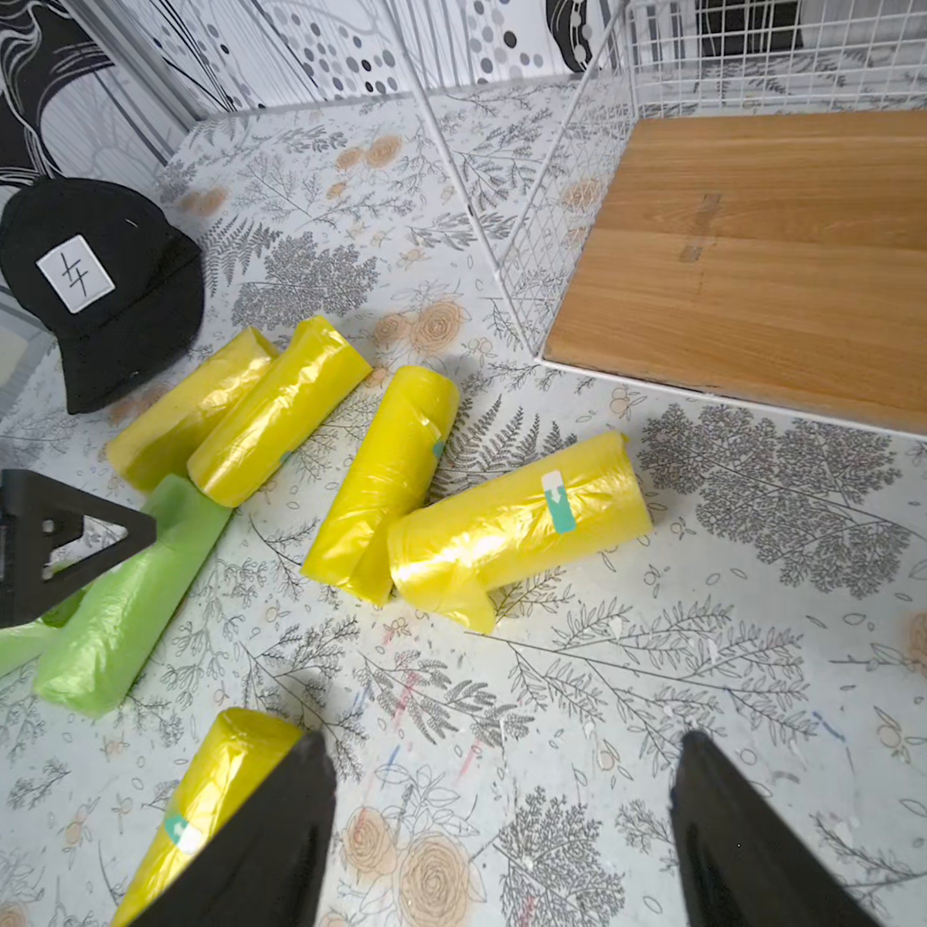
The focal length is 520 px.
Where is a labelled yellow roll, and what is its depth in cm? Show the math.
Location: (388, 477)
Edges: (342, 588), (427, 370)
Size in the image = √((427 - 342)² + (588 - 370)²) = 234 px
Real size ≈ 12.7 cm
Depth = focal length · real size / size in the image = 520 · 12.7 / 234 = 28.2 cm
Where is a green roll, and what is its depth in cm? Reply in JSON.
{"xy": [89, 667], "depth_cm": 32.3}
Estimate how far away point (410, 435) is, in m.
0.304
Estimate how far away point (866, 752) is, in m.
0.213
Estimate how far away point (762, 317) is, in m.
0.287
